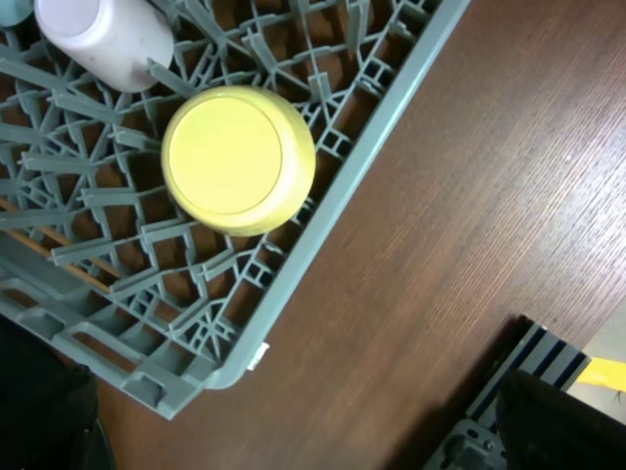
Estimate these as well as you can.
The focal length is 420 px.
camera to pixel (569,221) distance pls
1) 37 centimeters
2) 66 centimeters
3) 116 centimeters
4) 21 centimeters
1
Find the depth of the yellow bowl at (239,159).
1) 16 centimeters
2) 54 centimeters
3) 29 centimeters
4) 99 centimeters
3
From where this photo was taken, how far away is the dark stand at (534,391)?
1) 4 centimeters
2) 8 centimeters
2
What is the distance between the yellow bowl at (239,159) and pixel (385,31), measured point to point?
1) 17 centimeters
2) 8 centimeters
1
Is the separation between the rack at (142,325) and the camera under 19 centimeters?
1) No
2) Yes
1
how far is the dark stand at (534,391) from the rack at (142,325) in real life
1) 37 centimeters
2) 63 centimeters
1
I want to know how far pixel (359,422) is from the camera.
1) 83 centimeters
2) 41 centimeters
2
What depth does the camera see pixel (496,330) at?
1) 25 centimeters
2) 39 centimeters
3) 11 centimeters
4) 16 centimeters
2
